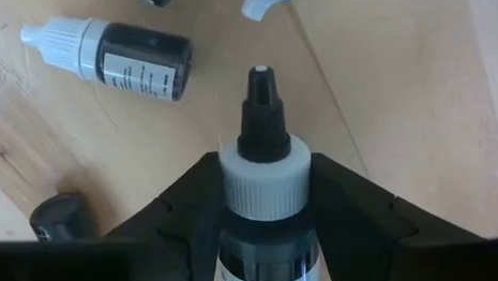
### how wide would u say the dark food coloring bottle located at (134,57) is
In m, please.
0.016 m

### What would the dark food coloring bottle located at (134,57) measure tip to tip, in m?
0.051 m

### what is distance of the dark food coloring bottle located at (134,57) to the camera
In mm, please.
94 mm

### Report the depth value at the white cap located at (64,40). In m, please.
0.096 m

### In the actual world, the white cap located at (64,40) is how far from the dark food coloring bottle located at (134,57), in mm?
21 mm

